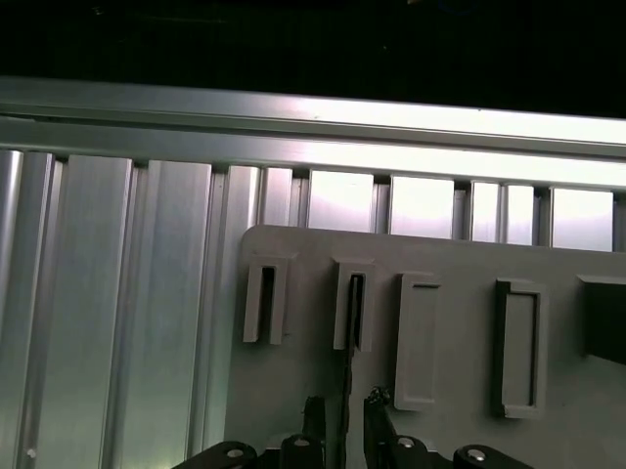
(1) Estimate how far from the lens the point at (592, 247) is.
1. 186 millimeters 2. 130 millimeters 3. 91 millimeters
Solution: 1.
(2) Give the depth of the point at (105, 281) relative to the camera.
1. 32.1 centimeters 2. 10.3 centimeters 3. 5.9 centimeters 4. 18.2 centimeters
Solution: 4.
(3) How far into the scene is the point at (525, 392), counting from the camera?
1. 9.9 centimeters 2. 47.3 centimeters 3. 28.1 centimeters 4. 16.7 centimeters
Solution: 4.
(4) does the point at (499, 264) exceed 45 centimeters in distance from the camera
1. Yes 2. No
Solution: 2.
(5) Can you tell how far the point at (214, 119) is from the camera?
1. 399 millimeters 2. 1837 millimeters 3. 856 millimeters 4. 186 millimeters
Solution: 4.
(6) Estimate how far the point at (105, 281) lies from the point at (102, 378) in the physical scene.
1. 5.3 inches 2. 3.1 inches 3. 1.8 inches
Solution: 3.
